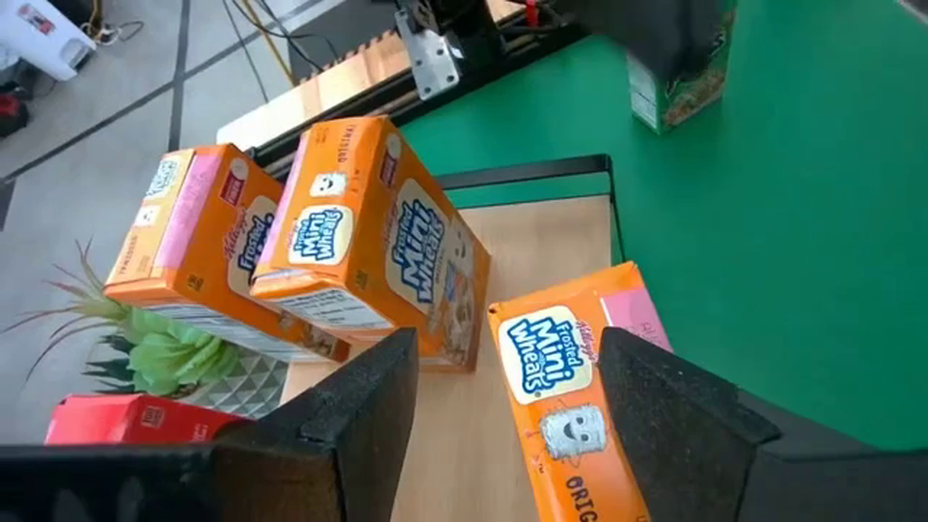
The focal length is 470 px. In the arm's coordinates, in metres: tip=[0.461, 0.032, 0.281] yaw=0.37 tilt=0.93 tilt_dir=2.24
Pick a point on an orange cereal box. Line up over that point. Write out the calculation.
Orange cereal box: pixel (558, 384)
Spot straight below the gripper: (521, 357)
Gap right in the picture ≈ 0.008 m
Gap up in the picture ≈ -0.006 m
Picture right, in the arm's axes = (cos(yaw), sin(yaw)) = (cos(0.37), sin(0.37)) = (0.932, 0.362)
Picture up, in the arm's axes = (-sin(yaw), cos(yaw)) = (-0.362, 0.932)
Move = gap right · picture right + gap up · picture up = 0.008 · (0.932, 0.362) + (-0.006) · (-0.362, 0.932) = (0.010, -0.003) m
Goal = tip + move = (0.461, 0.032) + (0.010, -0.003) = (0.471, 0.029) m
Distance to move = √(0.010² + (-0.003)²) = 0.010 m
Lined up to begin with (within 0.02 m)? 0.010 < 0.02, so yes
